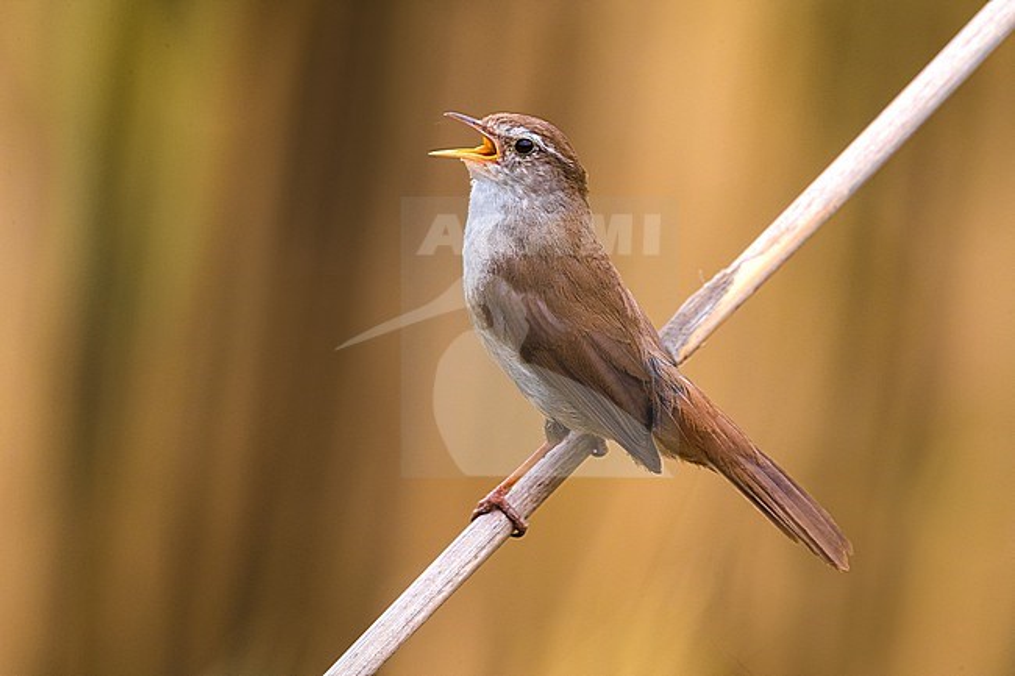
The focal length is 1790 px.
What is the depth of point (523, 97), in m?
0.401
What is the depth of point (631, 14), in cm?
41.3
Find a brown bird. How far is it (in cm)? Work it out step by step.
Location: (594, 328)
Edge pixels: (450, 113), (840, 569)
Span in pixels = √((840 − 450)² + (569 − 113)²) = 600 px
Real span ≈ 13.8 cm
Distance from the camera = focal length × real span / span in pixels = 1790 × 13.8 / 600 = 41.2 cm
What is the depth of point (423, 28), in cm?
40.8
